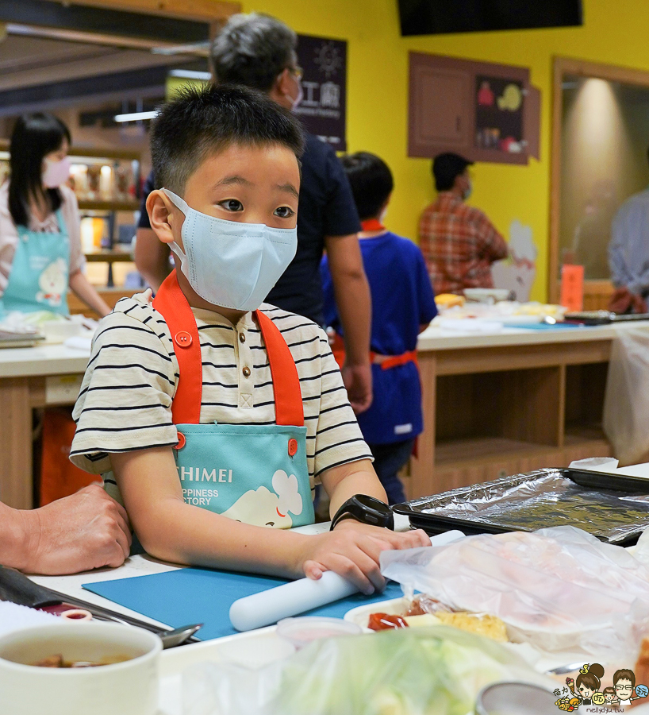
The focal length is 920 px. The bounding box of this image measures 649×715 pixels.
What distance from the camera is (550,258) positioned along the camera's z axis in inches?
264

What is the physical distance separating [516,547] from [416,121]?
5268mm

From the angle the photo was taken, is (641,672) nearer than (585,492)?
Yes

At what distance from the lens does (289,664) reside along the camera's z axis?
58cm

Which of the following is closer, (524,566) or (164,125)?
(524,566)

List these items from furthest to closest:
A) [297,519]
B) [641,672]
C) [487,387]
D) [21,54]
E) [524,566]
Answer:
1. [21,54]
2. [487,387]
3. [297,519]
4. [524,566]
5. [641,672]

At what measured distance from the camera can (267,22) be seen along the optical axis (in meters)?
2.30

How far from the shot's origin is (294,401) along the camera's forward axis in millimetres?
1245

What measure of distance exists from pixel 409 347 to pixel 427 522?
74.5 inches

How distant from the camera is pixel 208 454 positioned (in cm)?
114

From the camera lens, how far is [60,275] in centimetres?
342

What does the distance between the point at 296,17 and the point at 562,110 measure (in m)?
2.38

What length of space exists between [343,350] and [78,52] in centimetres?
642

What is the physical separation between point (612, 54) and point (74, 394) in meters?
5.81

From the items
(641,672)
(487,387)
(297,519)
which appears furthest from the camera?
(487,387)

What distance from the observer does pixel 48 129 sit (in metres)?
3.25

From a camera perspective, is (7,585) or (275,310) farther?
(275,310)

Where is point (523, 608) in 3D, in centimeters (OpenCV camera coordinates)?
(17, 21, 78)

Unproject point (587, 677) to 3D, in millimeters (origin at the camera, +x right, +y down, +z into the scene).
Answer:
(188, 229, 658)

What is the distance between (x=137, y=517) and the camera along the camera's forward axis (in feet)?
3.54

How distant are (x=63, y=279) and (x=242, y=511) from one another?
8.17 ft

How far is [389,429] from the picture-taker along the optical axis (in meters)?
2.90

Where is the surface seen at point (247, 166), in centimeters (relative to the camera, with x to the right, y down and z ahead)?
(-10, -24, 117)
